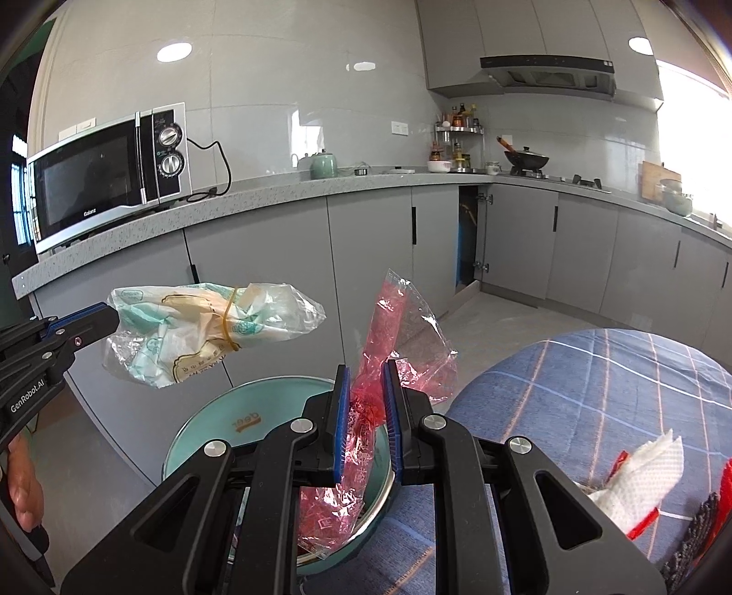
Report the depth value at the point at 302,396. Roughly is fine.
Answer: It's 32 cm away.
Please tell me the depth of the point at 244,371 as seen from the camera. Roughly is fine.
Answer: 71 cm, roughly.
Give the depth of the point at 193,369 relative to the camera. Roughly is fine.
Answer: About 16 cm from the camera.
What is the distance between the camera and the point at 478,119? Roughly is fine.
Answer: Maybe 177 cm.
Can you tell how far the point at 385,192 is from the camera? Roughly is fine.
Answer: About 89 cm.
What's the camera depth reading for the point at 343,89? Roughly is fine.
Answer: That's 124 cm.
